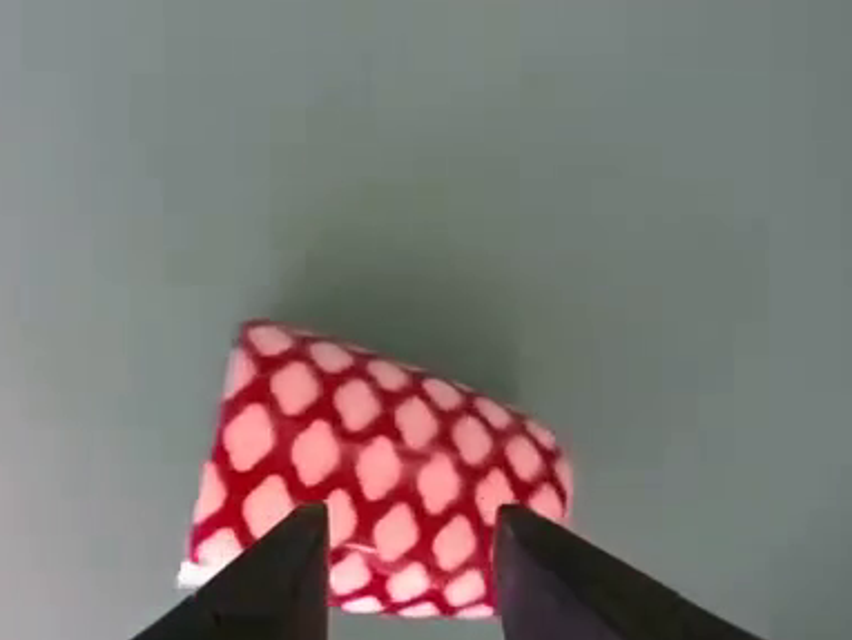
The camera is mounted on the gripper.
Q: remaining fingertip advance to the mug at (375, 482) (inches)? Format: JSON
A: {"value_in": 3.0}
